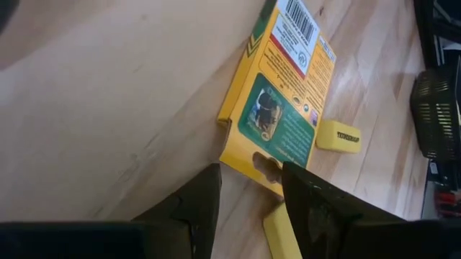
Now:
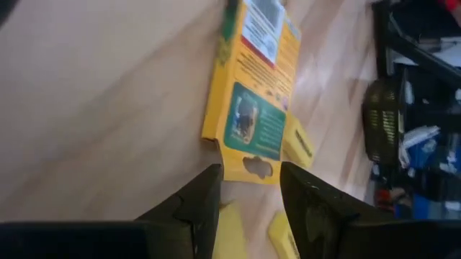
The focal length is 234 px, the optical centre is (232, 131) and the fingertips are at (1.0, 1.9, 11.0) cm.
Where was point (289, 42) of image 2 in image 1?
[322, 59]
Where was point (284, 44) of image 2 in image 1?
[316, 61]
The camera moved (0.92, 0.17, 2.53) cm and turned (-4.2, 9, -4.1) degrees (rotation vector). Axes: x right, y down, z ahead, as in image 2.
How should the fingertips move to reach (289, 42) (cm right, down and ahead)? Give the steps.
In image 1: (322, 59)
Lens distortion: small
Corrected for the turn = (322, 59) rotated by (4.2, -9, 4.1) degrees = (289, 49)
Parallax in y = 49 − 42 = 7 px, too small to triangulate
Depth by eye ≈ 14.5 cm
Right of the camera = (x − centre x) × depth ÷ focal length = (289 − 232) × 14.5 ÷ 234 = 3.5 cm
Down from the camera = (y − centre y) × depth ÷ focal length = (42 − 131) × 14.5 ÷ 234 = -5.5 cm
From the fingertips = (right, down, depth) − fingertips = (3.5, -5.5, 14.5) − (1.0, 1.9, 11.0) = (2.5, -7.4, 3.5) cm
Between the fingers? no
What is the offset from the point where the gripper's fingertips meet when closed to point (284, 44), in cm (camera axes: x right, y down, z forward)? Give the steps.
In image 1: (316, 61)
Lens distortion: small
Corrected for the turn = (316, 61) rotated by (4.2, -9, 4.1) degrees = (283, 50)
Parallax in y = 50 − 44 = 6 px, too small to triangulate
Depth by eye ≈ 14.1 cm
Right of the camera = (x − centre x) × depth ÷ focal length = (284 − 232) × 14.1 ÷ 234 = 3.1 cm
Down from the camera = (y − centre y) × depth ÷ focal length = (44 − 131) × 14.1 ÷ 234 = -5.2 cm
From the fingertips = (right, down, depth) − fingertips = (3.1, -5.2, 14.1) − (1.0, 1.9, 11.0) = (2.1, -7.1, 3.1) cm
Between the fingers? no
